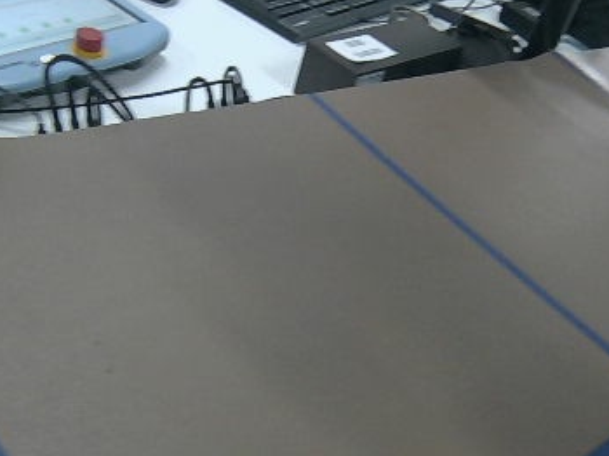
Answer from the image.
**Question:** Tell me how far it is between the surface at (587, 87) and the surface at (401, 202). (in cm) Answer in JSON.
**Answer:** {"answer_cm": 51.7}

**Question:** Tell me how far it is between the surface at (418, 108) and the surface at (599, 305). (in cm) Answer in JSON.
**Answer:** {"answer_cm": 30.4}

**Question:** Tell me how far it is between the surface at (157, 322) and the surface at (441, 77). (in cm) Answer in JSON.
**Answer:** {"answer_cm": 57.4}

